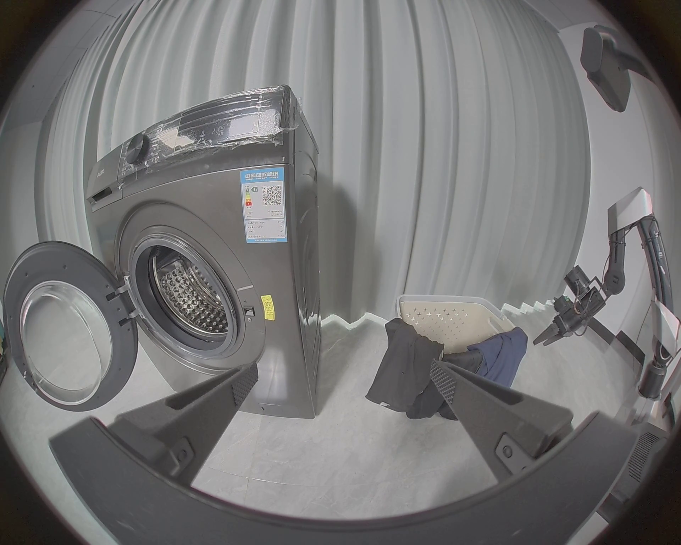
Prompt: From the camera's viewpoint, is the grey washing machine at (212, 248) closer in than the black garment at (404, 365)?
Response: yes

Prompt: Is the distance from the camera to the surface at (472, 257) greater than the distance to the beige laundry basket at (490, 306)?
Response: yes

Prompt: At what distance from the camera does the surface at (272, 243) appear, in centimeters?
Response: 27.4 centimeters

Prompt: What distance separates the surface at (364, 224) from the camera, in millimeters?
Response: 784 millimeters

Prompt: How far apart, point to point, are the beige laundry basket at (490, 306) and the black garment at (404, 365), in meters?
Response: 0.426 meters

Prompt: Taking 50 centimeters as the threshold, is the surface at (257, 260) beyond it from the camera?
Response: no

